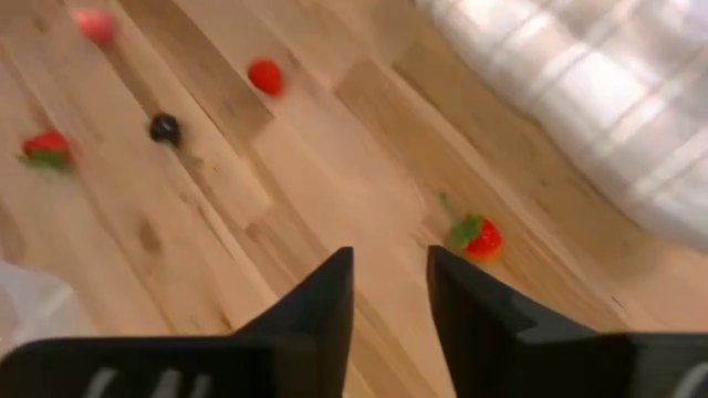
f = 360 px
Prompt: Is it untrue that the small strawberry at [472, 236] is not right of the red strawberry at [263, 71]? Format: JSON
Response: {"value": "yes"}

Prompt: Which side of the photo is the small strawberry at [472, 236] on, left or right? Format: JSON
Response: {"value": "right"}

